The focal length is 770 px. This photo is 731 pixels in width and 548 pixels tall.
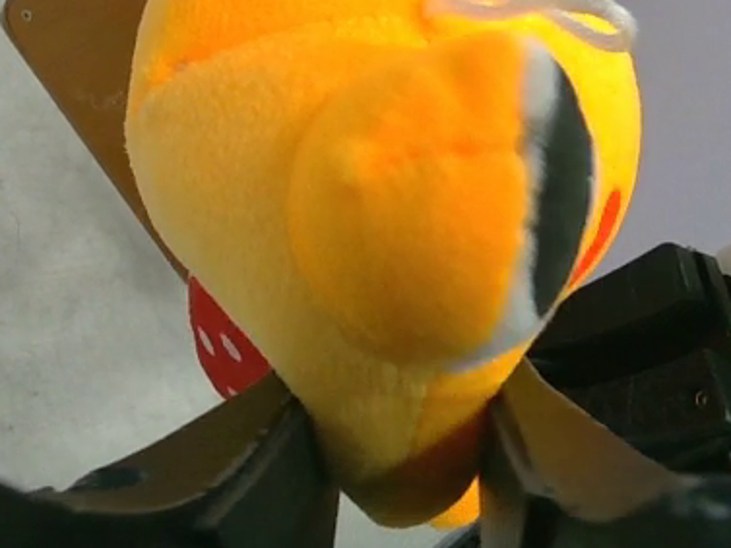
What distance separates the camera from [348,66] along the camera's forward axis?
0.087 m

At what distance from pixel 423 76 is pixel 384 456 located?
55 millimetres

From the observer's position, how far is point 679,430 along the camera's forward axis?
208 millimetres

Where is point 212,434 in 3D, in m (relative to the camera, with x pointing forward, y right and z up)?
(0.092, -0.018, -0.019)

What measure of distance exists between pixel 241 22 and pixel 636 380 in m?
0.172

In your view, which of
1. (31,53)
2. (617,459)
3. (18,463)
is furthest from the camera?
(31,53)

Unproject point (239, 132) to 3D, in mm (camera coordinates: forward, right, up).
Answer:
(91, -15, 17)

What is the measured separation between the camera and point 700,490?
1.30 inches

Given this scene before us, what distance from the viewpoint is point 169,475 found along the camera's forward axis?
0.078 meters

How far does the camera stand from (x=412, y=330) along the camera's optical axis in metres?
0.085

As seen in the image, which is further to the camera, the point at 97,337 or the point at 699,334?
the point at 97,337

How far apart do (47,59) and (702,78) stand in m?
0.640

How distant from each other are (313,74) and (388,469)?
2.27 inches

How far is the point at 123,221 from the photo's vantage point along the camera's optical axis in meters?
0.456

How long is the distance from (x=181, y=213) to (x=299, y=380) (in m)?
0.027

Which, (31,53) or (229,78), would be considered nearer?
(229,78)

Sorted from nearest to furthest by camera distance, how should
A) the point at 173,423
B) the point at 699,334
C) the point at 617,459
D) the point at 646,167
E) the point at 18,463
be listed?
1. the point at 617,459
2. the point at 699,334
3. the point at 18,463
4. the point at 173,423
5. the point at 646,167

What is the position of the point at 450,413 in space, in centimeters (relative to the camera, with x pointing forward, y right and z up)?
(10.4, 1.2, -1.9)

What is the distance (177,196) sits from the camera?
0.327ft

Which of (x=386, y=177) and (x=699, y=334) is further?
(x=699, y=334)

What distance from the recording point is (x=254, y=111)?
0.090 m

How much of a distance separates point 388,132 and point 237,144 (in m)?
0.021

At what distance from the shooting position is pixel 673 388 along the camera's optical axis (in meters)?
0.213
